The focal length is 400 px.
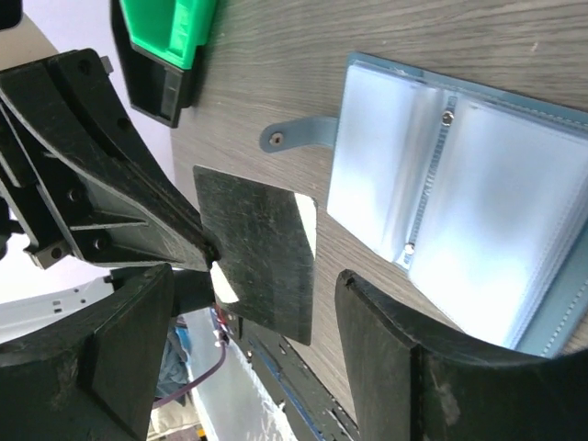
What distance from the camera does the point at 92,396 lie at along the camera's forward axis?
74 mm

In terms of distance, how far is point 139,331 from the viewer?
10.4cm

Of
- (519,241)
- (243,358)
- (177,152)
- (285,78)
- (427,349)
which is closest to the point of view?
(427,349)

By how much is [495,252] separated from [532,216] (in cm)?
2.2

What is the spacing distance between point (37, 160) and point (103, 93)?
1.75 inches

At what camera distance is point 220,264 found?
0.588 feet

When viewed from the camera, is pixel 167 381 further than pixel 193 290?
Yes

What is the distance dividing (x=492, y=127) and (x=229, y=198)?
105mm

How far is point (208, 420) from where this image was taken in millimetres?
904

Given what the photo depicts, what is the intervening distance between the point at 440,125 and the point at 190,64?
0.333m

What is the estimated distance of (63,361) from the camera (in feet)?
0.208

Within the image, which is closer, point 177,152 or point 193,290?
point 193,290

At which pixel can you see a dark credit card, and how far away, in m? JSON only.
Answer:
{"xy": [262, 248], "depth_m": 0.160}

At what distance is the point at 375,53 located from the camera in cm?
22.0

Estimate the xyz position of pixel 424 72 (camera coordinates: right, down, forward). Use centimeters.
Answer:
(6.1, -7.0, 19.3)

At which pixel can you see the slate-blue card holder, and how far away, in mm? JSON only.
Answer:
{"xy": [502, 231], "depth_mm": 163}

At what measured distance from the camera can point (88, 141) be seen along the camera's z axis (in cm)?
17.4

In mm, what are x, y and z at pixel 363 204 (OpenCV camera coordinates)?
(40, -9, 238)

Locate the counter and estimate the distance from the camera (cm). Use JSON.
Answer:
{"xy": [427, 37], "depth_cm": 18.9}

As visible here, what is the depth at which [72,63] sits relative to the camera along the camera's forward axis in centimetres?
17.8
